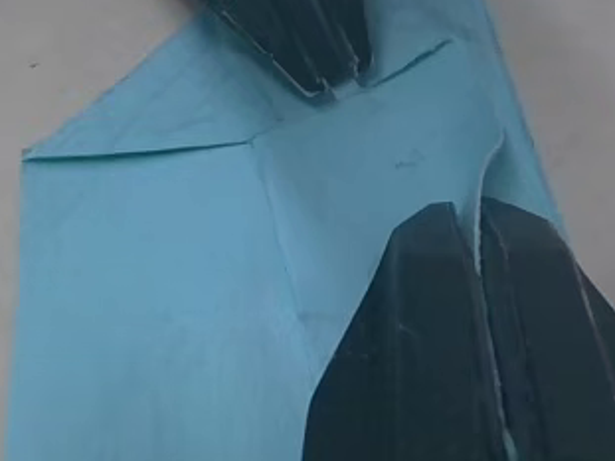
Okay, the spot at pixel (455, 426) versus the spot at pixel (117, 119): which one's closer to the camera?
the spot at pixel (455, 426)
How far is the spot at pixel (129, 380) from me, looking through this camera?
roughly 4.1 in
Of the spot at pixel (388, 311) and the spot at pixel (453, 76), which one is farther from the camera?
the spot at pixel (453, 76)
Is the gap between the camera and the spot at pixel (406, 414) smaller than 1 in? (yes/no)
no
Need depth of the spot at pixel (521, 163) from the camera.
roughly 4.1 in
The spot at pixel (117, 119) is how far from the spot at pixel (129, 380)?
roughly 1.6 in
